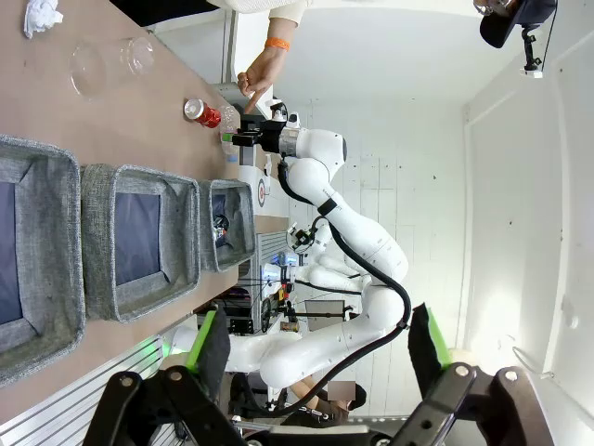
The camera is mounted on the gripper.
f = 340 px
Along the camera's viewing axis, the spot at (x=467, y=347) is 319.2 cm out.
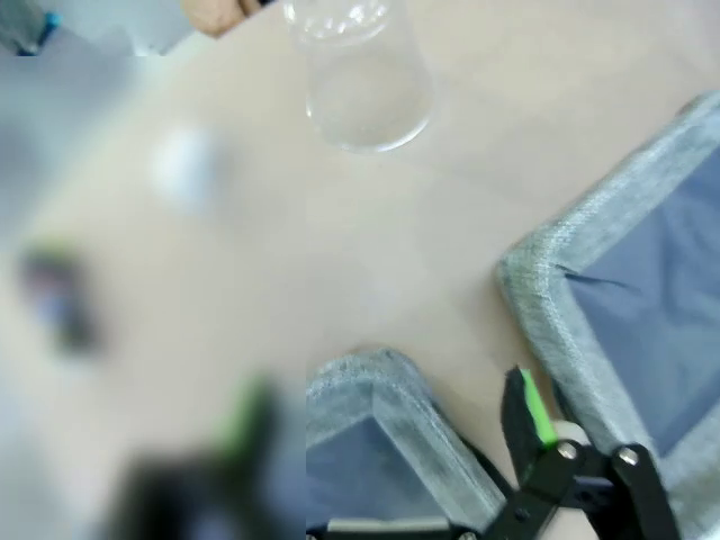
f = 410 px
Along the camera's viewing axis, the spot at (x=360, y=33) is 17.1 cm out.
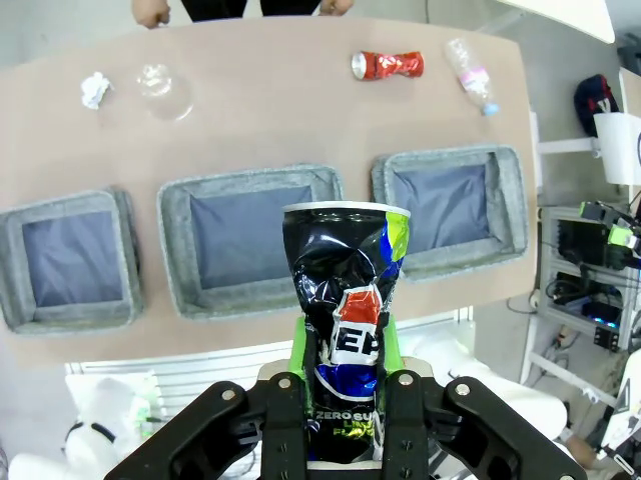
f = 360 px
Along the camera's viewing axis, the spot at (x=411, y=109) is 64.3 cm out.
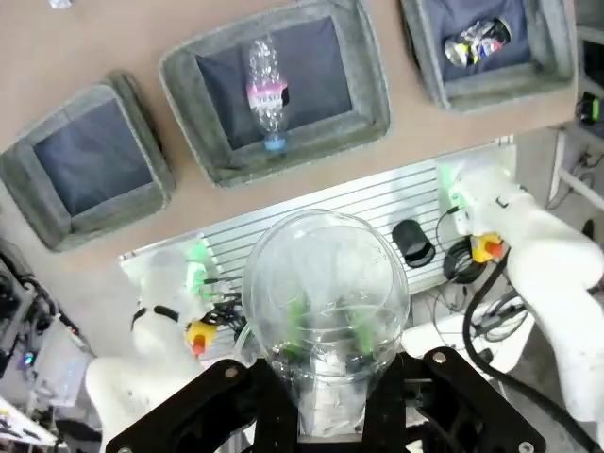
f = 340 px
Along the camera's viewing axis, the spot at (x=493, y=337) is 103.3 cm out.
